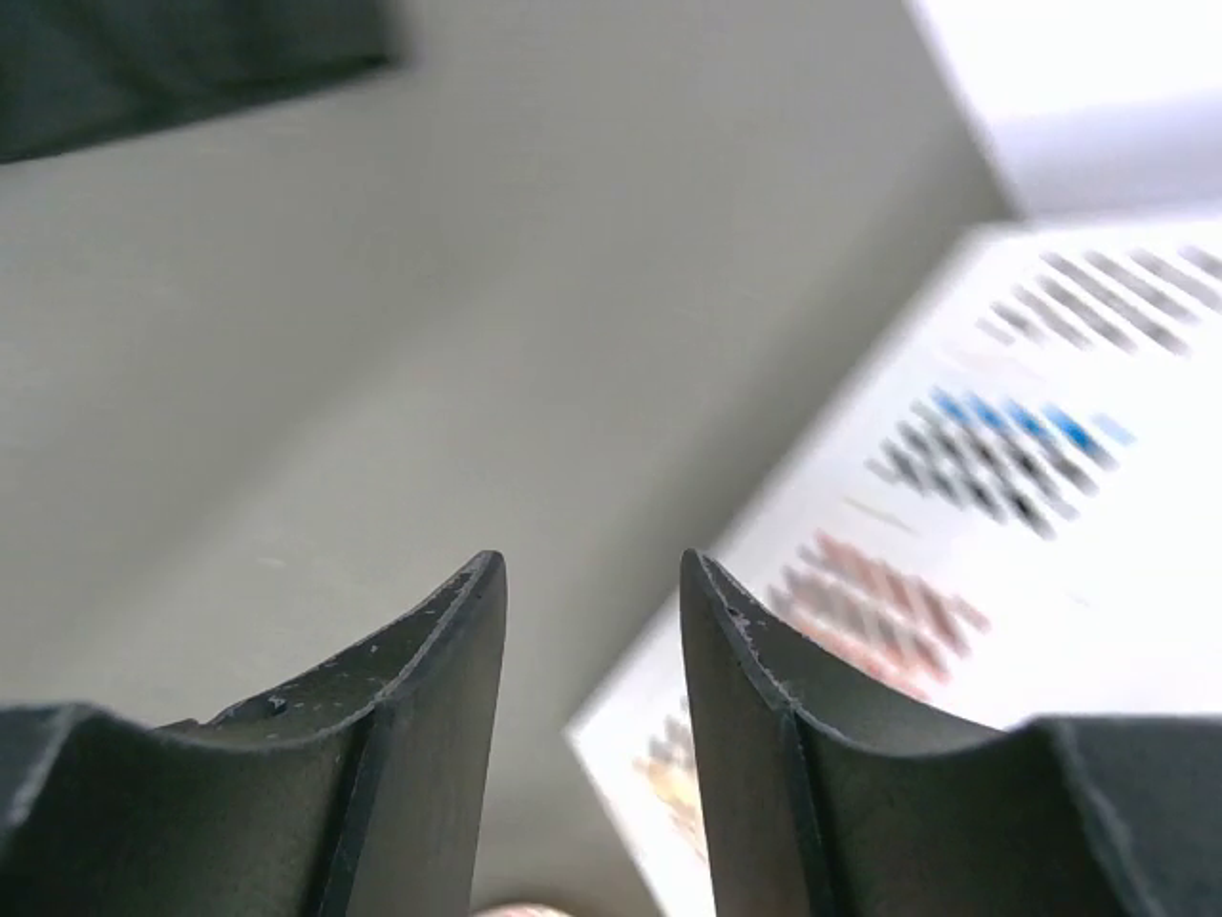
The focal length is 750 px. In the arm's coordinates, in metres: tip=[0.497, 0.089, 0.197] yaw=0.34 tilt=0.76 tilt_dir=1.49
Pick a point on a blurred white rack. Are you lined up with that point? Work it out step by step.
Blurred white rack: at (1070, 383)
Going straight down, the gripper lands at: (441, 436)
Error right in the image ≈ 0.212 m
Error up in the image ≈ 0.026 m
Image right, in the arm's axes = (cos(yaw), sin(yaw)) = (cos(0.34), sin(0.34)) = (0.943, 0.333)
Image up, in the arm's axes = (-sin(yaw), cos(yaw)) = (-0.333, 0.943)
Move = error right × image right + error up × image up = 0.212 × (0.943, 0.333) + 0.026 × (-0.333, 0.943) = (0.191, 0.095) m
New position = tip + move = (0.497, 0.089) + (0.191, 0.095) = (0.688, 0.184) m
Distance to move = √(0.191² + 0.095²) = 0.213 m
Lined up (within 0.02 m)? 0.213 ≥ 0.02, so no
